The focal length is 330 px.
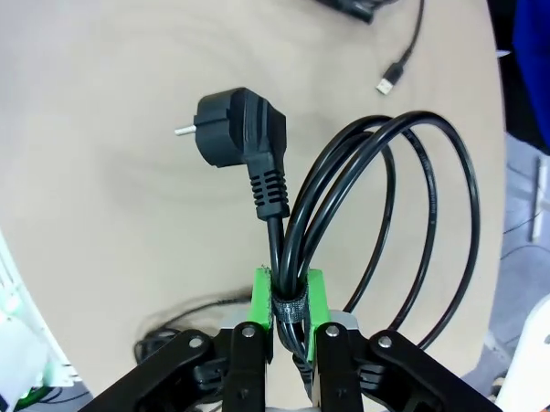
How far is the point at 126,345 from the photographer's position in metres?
0.34

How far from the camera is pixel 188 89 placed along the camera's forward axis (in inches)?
10.62

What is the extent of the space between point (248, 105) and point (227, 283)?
0.23m

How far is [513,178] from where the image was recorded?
1387mm

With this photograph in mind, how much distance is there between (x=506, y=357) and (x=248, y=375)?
94.0 cm

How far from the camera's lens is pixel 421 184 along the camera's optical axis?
32.7 centimetres

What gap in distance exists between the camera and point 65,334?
32.5 cm

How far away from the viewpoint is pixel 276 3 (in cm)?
25.6

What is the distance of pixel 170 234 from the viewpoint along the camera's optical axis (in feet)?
1.01

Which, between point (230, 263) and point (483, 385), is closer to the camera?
point (230, 263)

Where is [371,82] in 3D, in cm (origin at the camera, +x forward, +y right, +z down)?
(28.9, 9.1, -11.8)

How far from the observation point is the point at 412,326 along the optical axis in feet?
1.27

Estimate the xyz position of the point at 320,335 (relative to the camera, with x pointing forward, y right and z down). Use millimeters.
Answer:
(99, 14, 41)

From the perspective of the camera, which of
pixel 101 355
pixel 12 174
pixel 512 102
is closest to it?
pixel 12 174

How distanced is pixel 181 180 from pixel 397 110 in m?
0.22

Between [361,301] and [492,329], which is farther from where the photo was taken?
[492,329]

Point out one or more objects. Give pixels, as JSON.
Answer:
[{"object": "looped black power cord", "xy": [300, 221]}]

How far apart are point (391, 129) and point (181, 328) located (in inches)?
12.33
